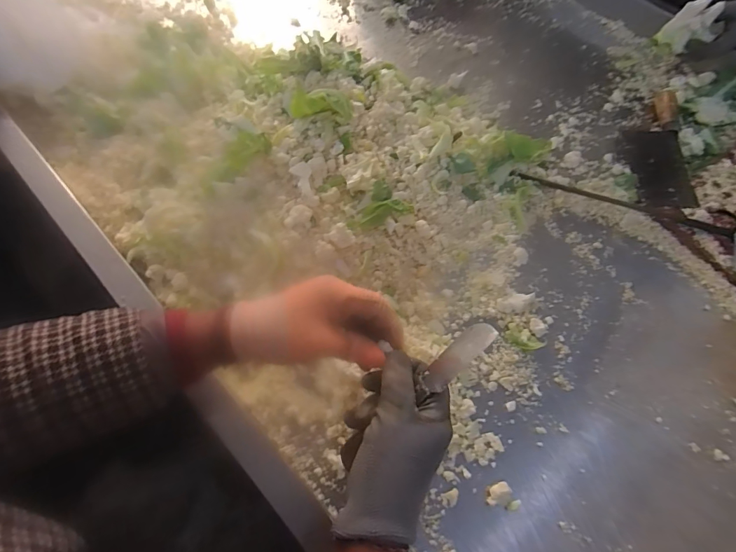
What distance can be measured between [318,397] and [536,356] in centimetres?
28.9

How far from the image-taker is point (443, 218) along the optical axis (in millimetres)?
590

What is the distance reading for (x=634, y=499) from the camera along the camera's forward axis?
46.5 cm

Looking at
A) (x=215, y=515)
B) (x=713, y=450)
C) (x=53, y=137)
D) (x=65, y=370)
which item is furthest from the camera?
(x=215, y=515)

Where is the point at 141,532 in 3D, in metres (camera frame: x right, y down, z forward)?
(-0.428, 0.485, 0.755)

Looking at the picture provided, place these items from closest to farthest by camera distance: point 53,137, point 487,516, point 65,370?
point 65,370, point 487,516, point 53,137

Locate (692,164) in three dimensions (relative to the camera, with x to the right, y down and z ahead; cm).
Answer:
(57.4, -19.8, 70.9)

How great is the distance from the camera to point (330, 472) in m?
0.44

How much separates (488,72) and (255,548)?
1.06m

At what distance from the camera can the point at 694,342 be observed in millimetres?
557

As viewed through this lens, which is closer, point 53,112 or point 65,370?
point 65,370

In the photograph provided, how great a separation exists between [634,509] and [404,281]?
37.7cm

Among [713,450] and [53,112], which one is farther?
[53,112]

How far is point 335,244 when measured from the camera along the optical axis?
0.52 m

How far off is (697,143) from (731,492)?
0.56 m

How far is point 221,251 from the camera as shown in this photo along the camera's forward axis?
0.51 m

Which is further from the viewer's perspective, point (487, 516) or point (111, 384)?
point (487, 516)

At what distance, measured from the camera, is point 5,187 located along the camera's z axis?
934 millimetres

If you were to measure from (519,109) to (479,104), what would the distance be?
2.96 inches

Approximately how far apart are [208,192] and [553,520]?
57.3 centimetres

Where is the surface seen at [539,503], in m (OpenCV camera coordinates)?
(0.195, 0.258, 0.455)

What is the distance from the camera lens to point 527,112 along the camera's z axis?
2.463 feet

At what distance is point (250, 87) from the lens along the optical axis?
631 millimetres
